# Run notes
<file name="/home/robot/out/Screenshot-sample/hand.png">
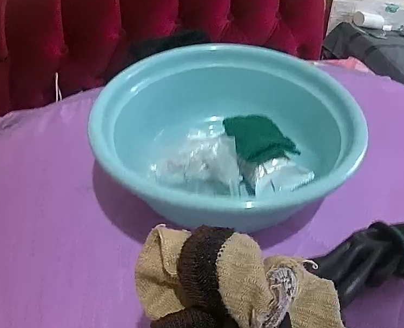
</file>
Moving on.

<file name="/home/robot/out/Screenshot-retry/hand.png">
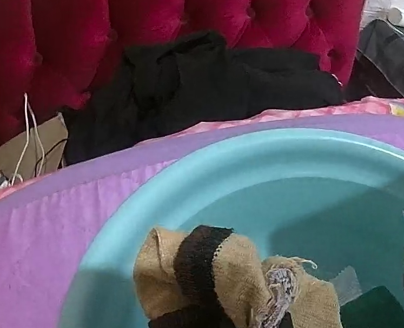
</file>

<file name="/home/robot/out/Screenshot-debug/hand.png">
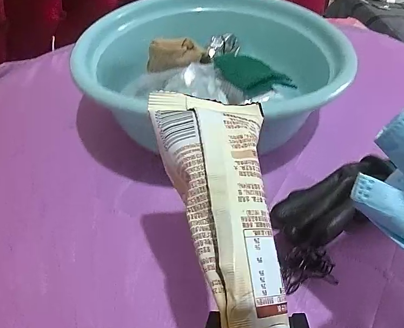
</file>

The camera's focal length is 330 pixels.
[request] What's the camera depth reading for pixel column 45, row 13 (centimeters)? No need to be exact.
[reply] 89 centimeters
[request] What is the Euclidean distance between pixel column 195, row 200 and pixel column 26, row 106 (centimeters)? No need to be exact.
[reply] 36 centimeters
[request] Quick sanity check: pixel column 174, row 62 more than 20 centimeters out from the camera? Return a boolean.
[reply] True
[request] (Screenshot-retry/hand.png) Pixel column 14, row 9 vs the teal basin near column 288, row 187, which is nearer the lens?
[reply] The teal basin near column 288, row 187
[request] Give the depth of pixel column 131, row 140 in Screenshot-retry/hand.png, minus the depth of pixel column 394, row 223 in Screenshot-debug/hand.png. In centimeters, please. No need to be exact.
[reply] 52 centimeters
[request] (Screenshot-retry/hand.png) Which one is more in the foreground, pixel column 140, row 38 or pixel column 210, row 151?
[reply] Pixel column 210, row 151
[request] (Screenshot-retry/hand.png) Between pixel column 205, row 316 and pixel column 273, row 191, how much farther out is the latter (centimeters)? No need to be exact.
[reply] 9 centimeters
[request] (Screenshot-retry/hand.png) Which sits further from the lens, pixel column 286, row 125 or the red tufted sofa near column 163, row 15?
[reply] The red tufted sofa near column 163, row 15
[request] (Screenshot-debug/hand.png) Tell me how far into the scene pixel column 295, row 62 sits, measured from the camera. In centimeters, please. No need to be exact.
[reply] 37 centimeters
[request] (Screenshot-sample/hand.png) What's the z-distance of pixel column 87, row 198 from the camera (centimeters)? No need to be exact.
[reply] 35 centimeters
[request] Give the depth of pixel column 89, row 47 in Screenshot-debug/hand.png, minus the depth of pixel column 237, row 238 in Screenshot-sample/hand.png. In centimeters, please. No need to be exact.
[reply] 19 centimeters
